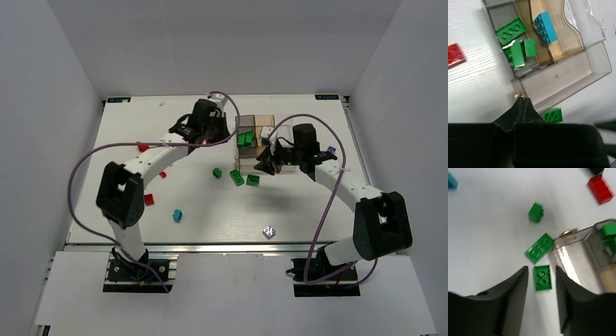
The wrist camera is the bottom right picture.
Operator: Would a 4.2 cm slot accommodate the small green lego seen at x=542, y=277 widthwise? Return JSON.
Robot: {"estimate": true}
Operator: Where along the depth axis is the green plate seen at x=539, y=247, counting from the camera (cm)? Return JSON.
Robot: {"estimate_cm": 28.9}
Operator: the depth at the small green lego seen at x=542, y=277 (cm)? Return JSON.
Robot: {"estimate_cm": 26.8}
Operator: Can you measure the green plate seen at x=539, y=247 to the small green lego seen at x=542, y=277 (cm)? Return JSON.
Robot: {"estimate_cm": 6.3}
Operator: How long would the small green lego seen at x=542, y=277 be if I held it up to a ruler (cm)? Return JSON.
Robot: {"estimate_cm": 4.7}
